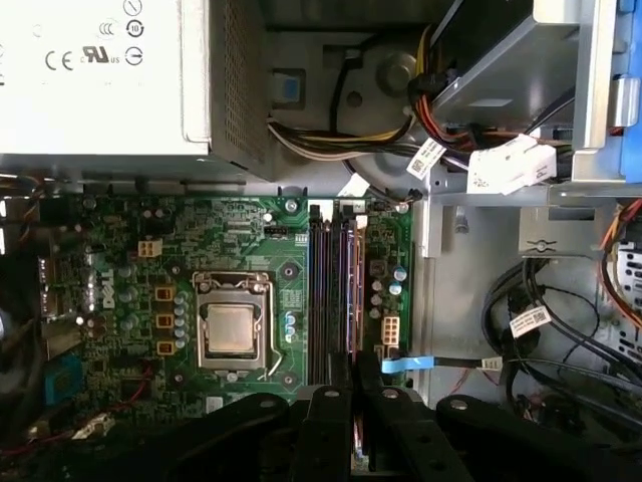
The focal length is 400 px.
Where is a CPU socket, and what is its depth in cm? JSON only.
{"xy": [235, 300], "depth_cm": 26.1}
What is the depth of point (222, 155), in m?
0.128
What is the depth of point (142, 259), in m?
0.261
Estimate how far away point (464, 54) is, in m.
0.168
